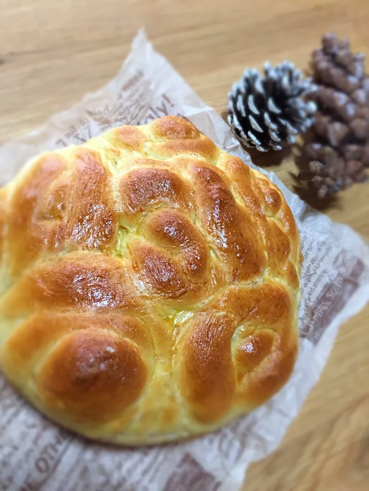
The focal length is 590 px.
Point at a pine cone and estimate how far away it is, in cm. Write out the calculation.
Location: (270, 106)
Edges: (238, 137), (300, 77)
Apparent size = √((300 - 238)² + (137 - 77)²) = 86 px
Actual size ≈ 5.6 cm
Distance = focal length × actual size / apparent size = 590 × 5.6 / 86 = 38.4 cm
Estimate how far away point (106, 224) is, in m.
0.320
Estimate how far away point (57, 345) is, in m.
0.305
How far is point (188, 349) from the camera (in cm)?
31.4
